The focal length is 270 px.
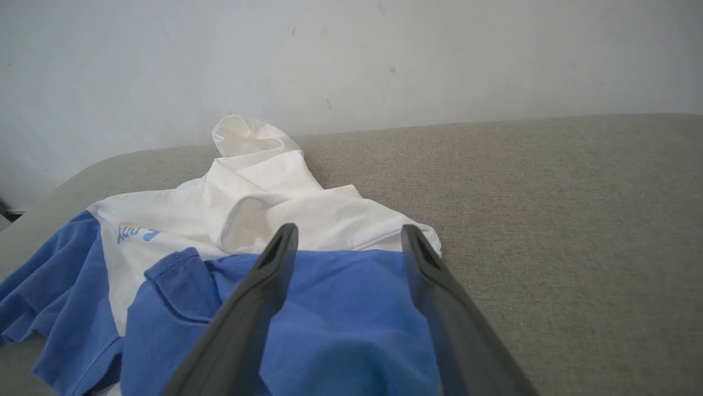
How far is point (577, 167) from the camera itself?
0.803 ft

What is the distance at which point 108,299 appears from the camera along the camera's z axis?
21.7cm

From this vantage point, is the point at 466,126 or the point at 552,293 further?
the point at 466,126

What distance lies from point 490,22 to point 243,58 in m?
0.40

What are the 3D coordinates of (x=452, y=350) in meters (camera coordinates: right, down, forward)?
(0.024, 0.036, 0.062)

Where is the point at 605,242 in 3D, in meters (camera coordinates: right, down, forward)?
(0.180, 0.032, 0.182)

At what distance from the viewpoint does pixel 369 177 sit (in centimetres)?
28.8

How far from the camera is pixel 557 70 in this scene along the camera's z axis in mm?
384

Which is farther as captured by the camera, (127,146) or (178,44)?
(127,146)

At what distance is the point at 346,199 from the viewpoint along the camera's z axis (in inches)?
8.62

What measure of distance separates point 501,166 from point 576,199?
2.71 inches

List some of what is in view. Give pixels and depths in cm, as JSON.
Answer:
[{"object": "garment", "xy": [340, 308], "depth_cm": 15.8}, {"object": "pale wall", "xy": [351, 55], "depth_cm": 43.8}]

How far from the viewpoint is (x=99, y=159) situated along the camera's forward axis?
2.574 ft

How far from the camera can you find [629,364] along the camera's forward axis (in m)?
0.13

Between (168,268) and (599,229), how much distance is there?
0.30 m

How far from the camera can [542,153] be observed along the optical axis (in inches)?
10.68

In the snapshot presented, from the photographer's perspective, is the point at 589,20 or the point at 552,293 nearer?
the point at 552,293

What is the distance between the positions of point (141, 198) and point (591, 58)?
23.75 inches
